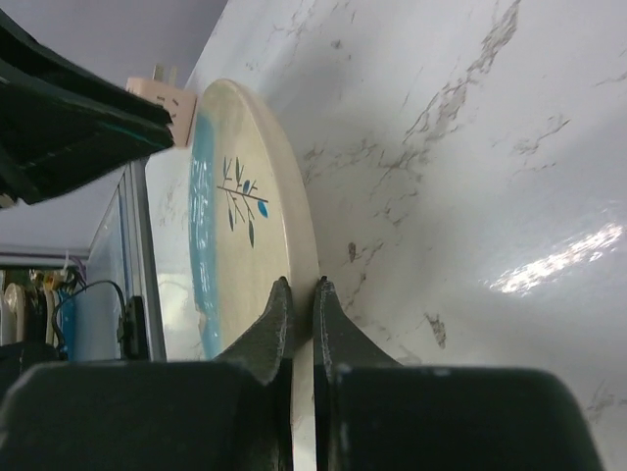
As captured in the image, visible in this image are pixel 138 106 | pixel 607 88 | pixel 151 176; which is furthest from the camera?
pixel 151 176

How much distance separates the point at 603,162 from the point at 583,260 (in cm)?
3.3

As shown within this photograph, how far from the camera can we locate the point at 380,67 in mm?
203

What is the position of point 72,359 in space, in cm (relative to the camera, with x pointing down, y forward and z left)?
(23.7, 72.9, 46.1)

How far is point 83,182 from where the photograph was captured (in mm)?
230

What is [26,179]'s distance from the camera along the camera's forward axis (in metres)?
0.211

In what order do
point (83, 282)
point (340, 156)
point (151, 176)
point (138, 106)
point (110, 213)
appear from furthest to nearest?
1. point (83, 282)
2. point (110, 213)
3. point (151, 176)
4. point (138, 106)
5. point (340, 156)

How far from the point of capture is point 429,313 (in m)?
0.169

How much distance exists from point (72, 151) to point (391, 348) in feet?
0.671

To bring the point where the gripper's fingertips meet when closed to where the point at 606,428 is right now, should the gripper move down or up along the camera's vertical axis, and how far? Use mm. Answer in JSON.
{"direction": "down", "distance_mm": 39}

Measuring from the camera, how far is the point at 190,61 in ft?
1.475

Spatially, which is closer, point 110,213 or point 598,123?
point 598,123

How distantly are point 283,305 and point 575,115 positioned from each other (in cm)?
12.0

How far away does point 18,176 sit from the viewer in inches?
8.15

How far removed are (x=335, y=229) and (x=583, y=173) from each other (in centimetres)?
12.1

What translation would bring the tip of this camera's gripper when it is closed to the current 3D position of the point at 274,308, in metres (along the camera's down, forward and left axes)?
(0.000, -0.037, 0.009)

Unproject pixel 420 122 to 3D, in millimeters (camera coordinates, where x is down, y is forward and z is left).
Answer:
(-54, 181, -52)

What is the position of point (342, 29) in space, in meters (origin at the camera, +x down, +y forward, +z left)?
(-0.124, 0.229, -0.018)

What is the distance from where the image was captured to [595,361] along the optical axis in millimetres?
122

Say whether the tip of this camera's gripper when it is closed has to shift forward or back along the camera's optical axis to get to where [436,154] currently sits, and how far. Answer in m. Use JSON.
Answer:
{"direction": "forward", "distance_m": 0.024}

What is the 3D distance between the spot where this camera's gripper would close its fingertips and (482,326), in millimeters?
71

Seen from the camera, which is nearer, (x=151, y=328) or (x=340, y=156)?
(x=340, y=156)

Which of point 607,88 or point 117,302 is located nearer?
point 607,88

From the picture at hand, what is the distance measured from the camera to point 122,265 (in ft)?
1.751

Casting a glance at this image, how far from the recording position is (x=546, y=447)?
3.0 centimetres

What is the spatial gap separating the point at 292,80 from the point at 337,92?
0.168ft

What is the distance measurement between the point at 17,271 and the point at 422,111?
2.895 ft
